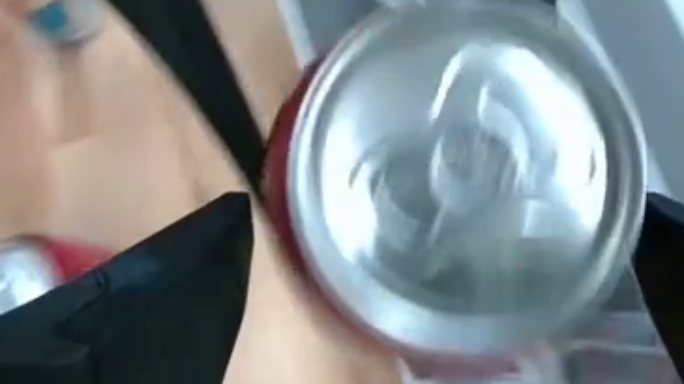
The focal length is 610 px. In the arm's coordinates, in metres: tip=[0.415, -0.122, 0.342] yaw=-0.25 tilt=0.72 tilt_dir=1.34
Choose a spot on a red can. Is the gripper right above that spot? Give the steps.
Red can: at (19, 268)
Where the gripper would land: (458, 226)
Offset right in the image ≈ -0.215 m
Offset up in the image ≈ 0.020 m, after correcting for the viewing angle (in raw pixels, the point is below the landing spot)
Image right, in the arm's axes = (cos(yaw), sin(yaw)) = (cos(-0.25), sin(-0.25)) = (0.969, -0.247)
Image up, in the arm's axes = (-sin(yaw), cos(yaw)) = (0.247, 0.969)
Move = offset right × image right + offset up × image up = -0.215 × (0.969, -0.247) + 0.020 × (0.247, 0.969) = (-0.203, 0.072) m
New position = tip + move = (0.415, -0.122) + (-0.203, 0.072) = (0.212, -0.050) m
Length of the move = √((-0.203)² + 0.072²) = 0.215 m
Lined up (within 0.02 m)? 0.215 ≥ 0.02, so no
